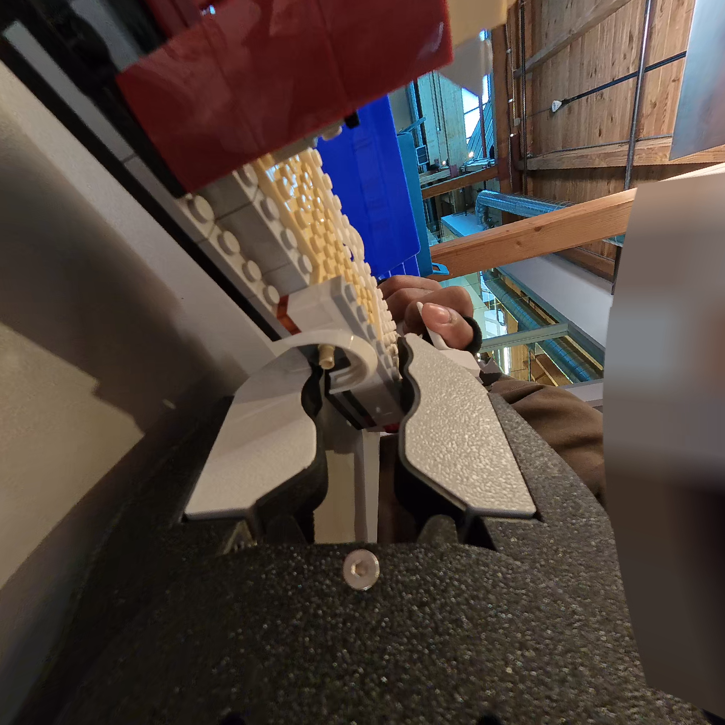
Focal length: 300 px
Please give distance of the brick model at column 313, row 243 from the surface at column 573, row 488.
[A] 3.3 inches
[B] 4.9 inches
[A] 3.3 inches
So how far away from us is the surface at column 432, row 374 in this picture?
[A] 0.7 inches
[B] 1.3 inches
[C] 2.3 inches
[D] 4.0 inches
[D] 4.0 inches
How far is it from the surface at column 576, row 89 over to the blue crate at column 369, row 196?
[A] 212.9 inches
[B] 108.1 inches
[A] 212.9 inches
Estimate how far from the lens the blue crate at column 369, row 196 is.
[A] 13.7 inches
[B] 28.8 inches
[A] 13.7 inches
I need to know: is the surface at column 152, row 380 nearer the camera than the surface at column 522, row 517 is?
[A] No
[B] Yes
[A] No
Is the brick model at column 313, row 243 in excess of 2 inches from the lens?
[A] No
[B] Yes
[B] Yes
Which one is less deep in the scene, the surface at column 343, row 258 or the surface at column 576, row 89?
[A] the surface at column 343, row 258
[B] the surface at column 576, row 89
[A] the surface at column 343, row 258
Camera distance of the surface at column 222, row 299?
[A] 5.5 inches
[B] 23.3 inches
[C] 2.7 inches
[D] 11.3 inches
[A] 5.5 inches
